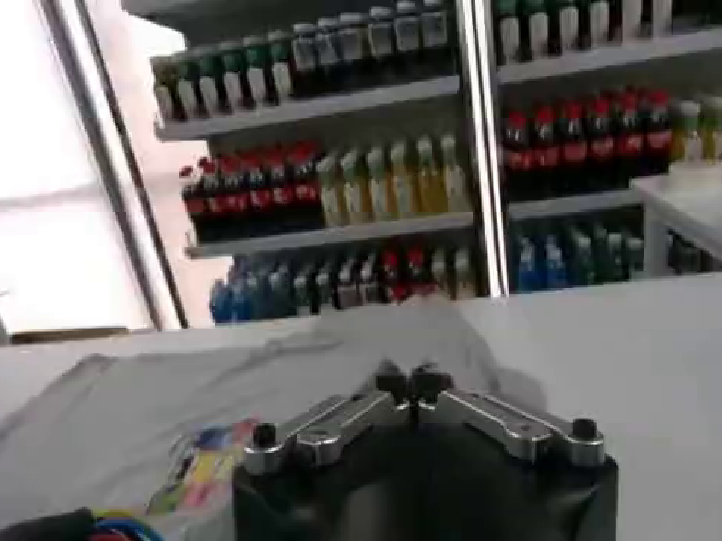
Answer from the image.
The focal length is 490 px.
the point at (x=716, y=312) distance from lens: 0.5 m
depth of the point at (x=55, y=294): 2.5 m
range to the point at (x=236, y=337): 0.7 m
